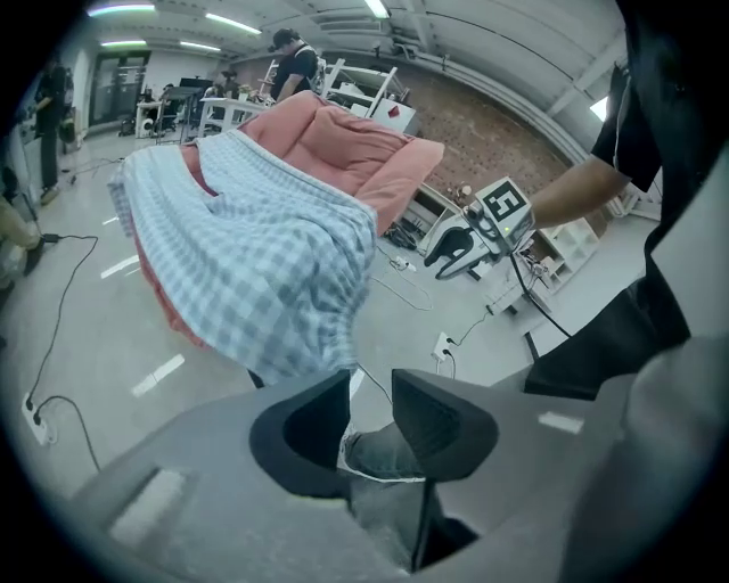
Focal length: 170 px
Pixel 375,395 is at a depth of 2.3 feet.
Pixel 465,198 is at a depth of 7.6 feet.
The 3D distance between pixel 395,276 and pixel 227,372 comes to 4.4 feet.
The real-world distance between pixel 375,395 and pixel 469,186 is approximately 9.7 feet.
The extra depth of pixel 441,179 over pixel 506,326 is 1.0 feet.
